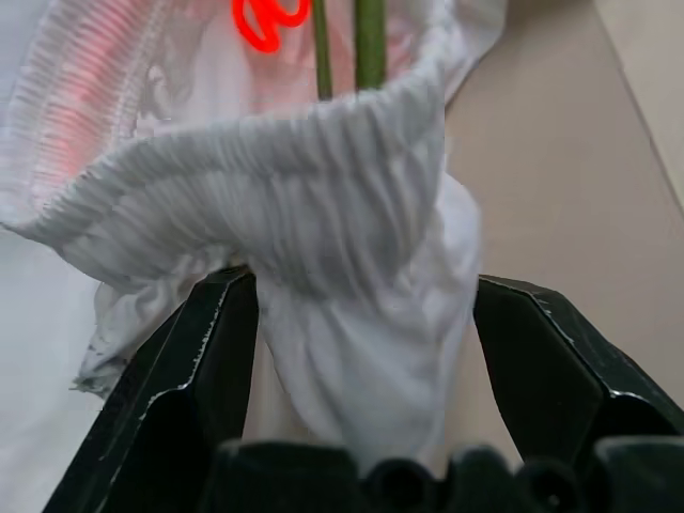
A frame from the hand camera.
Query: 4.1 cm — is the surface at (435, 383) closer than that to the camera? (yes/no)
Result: no
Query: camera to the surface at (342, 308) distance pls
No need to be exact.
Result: 7 cm
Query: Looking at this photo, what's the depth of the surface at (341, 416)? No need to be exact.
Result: 7 cm
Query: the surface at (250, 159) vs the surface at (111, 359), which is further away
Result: the surface at (111, 359)
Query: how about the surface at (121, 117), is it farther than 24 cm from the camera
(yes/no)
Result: no
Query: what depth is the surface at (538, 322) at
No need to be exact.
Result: 7 cm
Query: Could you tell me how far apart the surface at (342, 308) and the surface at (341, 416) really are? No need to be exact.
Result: 2 cm
